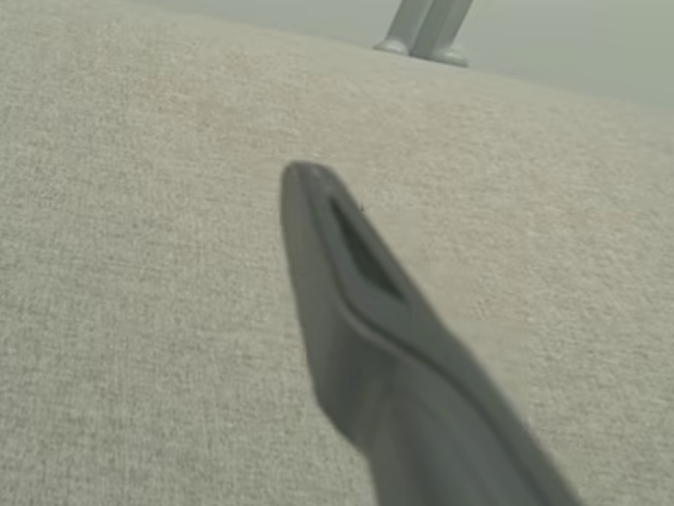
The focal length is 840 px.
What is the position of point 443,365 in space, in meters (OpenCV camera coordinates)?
(0.009, 0.010, 0.081)

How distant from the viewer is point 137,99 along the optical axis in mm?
357

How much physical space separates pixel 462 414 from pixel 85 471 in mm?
167

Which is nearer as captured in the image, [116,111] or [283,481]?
[283,481]

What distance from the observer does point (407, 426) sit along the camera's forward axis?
0.258 feet

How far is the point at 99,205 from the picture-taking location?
29.4cm

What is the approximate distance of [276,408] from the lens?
0.850 feet

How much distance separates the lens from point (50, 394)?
0.757 feet

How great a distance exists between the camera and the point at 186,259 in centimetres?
28.9

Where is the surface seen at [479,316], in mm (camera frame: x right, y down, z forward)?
(47, 21, 324)

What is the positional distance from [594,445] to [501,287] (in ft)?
0.216

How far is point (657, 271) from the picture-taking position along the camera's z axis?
1.271ft

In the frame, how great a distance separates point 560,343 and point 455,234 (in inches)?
2.20

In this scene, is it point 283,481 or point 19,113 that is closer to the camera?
point 283,481

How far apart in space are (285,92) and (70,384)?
216 millimetres

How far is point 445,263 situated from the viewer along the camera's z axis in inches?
13.37

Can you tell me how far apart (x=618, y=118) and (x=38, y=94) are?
0.340 meters

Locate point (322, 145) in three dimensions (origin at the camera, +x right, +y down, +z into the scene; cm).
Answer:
(-0.6, -4.7, 37.9)

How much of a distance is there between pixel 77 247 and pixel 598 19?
2.412 feet

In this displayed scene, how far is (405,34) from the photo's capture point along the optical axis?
0.848m
